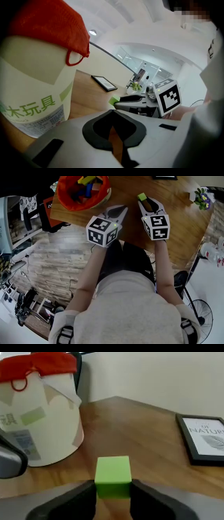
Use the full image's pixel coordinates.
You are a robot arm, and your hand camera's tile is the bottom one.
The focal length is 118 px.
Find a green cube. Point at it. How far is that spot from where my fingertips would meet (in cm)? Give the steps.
Where the fingertips would meet: at (107, 476), depth ~ 10.7 cm
Green cube: at (113, 474), depth ~ 8.3 cm
Ahead = object depth - fingertip depth = 8.3 - 10.7 = -2.4 cm
Right of the fingertips ~ 0.6 cm
Down from the fingertips ~ -1.3 cm
Total distance = sqrt(ahead**2 + right**2 + down**2) = sqrt((-2.4)**2 + 0.6**2 + (-1.3)**2) = 2.8 cm
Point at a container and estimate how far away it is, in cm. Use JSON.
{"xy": [34, 419], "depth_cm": 16.6}
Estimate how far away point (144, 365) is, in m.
0.501
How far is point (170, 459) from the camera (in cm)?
20.2
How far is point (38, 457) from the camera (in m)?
0.191
